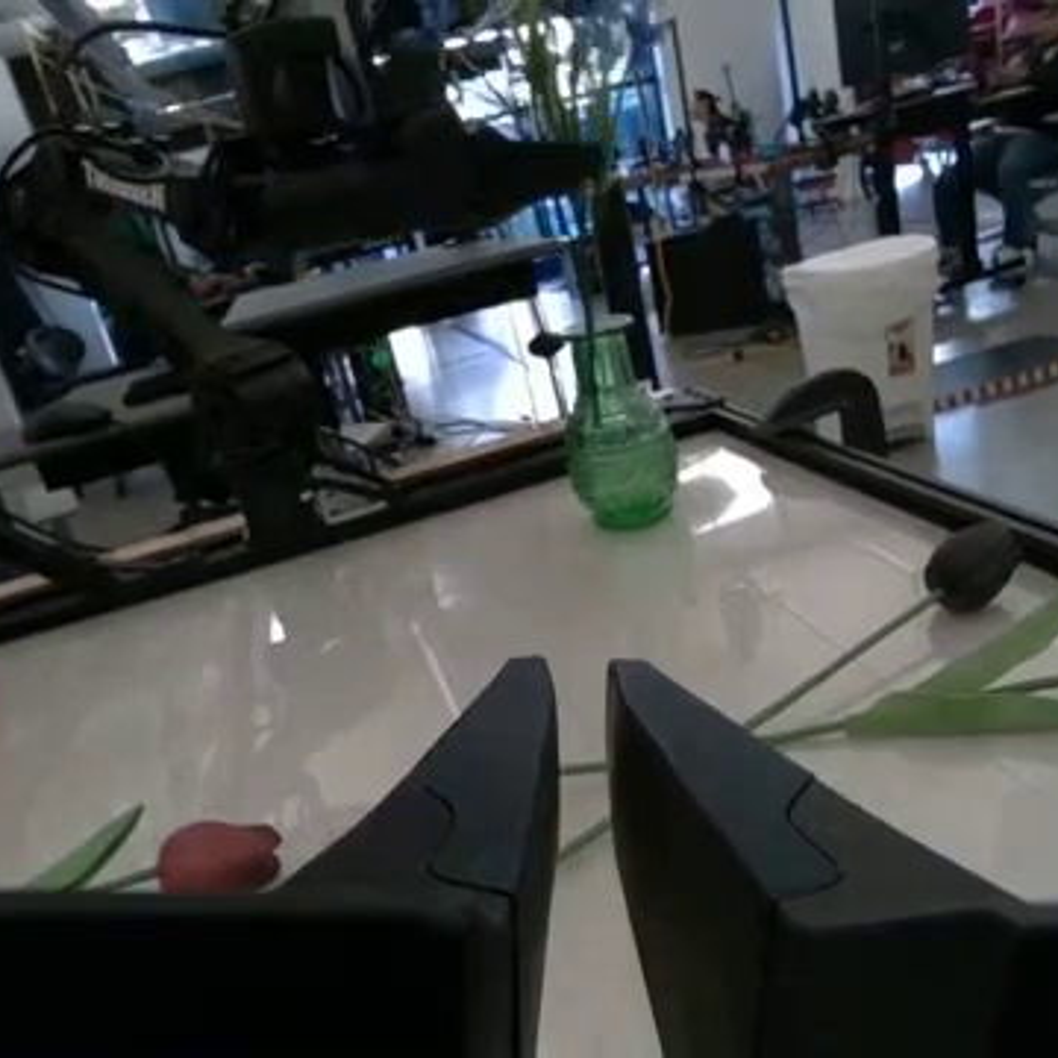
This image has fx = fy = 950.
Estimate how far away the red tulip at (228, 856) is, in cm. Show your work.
Real size ≈ 4.4 cm
Edge pixels: (160, 856), (277, 856)
Apparent size = 277 − 160 = 117 px
Distance from the camera = focal length × real size ÷ apparent size = 950 × 4.4 ÷ 117 = 35.7 cm
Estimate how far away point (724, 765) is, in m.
0.07
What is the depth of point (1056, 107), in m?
4.54
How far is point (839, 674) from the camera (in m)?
0.42
